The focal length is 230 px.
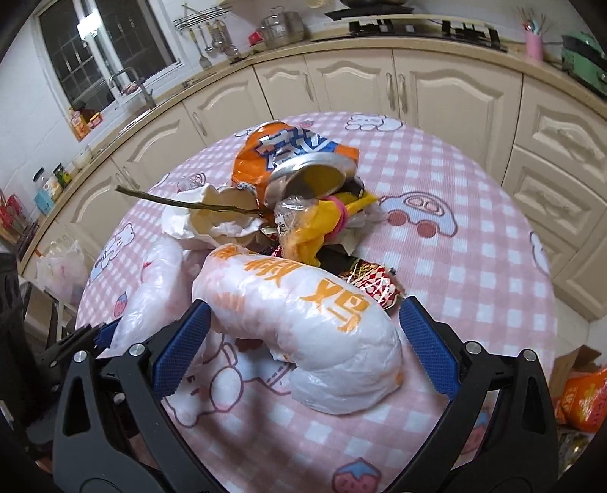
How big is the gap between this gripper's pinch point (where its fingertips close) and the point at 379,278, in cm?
4.5

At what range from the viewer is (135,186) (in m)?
0.882

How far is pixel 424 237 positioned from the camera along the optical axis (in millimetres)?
156

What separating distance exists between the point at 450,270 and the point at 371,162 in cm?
13.8

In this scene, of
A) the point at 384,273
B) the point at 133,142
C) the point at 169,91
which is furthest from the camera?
the point at 169,91

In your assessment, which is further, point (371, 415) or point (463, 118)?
point (463, 118)

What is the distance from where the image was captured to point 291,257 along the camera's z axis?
13.0 cm

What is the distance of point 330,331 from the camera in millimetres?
82

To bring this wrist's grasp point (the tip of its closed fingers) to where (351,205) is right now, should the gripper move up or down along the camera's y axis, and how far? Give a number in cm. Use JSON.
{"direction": "up", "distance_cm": 5.5}

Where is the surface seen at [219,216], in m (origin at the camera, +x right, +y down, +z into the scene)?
(-0.057, -0.012, 0.149)

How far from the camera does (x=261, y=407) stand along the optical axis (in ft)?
0.365

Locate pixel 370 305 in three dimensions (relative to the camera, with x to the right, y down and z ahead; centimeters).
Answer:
(2.6, 2.9, 8.9)

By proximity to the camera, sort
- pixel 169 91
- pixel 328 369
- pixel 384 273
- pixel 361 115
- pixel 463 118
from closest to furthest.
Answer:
pixel 328 369 → pixel 384 273 → pixel 361 115 → pixel 463 118 → pixel 169 91

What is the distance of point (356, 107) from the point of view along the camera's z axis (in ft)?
2.631

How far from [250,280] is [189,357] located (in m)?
0.045

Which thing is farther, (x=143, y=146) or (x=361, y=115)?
(x=143, y=146)

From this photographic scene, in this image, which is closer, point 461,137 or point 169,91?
point 461,137

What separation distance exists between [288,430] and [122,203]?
1183 millimetres

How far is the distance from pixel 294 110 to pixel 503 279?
3.850 ft

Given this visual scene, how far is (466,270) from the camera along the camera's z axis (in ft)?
0.424

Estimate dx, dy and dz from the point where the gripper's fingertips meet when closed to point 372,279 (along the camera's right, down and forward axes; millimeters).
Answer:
(39, -9, 6)

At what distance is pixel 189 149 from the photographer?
39.58 inches

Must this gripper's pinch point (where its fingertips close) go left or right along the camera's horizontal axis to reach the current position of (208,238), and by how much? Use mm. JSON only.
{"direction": "left", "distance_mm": 65}

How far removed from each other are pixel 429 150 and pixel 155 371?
27.8 cm

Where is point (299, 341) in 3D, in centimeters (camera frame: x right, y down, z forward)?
(-0.2, 4.2, 8.5)

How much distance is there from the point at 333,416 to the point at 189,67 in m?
1.872

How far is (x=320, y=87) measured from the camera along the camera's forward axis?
84.3cm
